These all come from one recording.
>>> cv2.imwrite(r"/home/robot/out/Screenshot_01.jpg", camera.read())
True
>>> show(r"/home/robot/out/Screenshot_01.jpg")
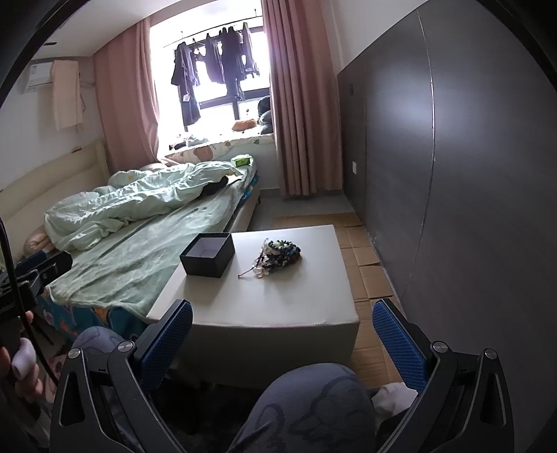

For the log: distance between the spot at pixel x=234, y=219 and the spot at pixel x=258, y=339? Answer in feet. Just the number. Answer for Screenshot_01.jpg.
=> 2.9
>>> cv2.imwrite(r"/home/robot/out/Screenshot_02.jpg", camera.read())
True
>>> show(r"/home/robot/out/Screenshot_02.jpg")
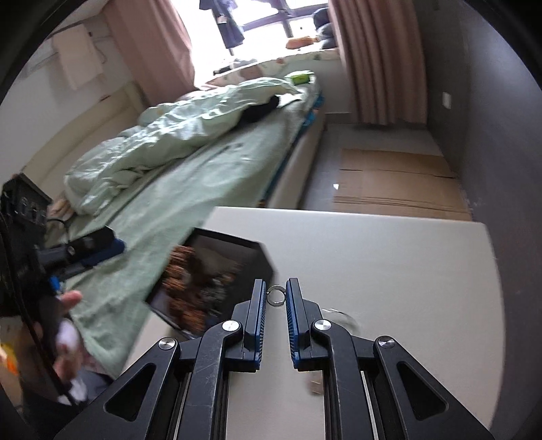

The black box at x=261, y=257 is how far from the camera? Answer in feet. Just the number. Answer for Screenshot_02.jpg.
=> 0.7
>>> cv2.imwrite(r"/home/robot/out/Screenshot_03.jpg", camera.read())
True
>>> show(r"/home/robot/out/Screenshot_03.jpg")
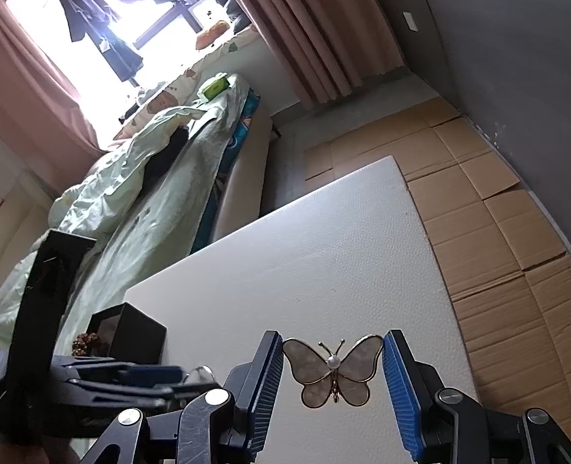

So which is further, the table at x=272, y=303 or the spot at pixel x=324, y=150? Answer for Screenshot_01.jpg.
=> spot at pixel x=324, y=150
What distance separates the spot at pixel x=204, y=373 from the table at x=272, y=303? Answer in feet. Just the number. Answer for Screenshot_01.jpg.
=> 1.1
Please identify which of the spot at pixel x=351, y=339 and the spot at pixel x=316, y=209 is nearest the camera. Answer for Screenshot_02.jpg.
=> spot at pixel x=351, y=339
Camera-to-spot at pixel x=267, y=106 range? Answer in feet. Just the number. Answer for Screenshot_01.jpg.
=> 6.1
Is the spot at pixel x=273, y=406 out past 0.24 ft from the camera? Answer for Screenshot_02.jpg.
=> yes
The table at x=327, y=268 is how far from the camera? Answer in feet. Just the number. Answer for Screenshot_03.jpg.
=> 0.7
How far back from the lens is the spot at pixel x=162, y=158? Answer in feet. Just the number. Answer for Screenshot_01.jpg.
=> 6.2
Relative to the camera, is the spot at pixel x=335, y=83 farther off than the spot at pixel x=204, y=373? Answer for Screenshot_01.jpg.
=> yes
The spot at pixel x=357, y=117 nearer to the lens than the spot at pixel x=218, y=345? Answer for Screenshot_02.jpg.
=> no
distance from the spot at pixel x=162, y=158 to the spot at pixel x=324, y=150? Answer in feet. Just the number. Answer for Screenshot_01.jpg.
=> 5.4
